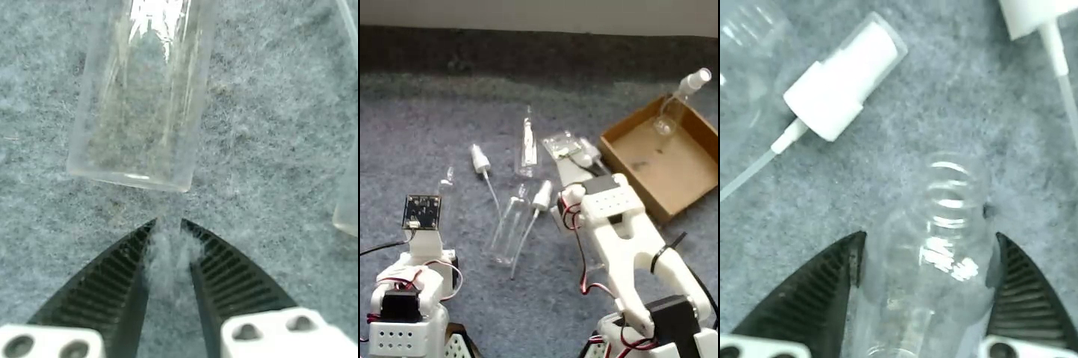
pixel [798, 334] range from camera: 8.0 cm
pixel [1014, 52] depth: 12.2 cm
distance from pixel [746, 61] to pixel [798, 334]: 9.6 cm
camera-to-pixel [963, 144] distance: 13.1 cm
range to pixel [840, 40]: 12.1 cm
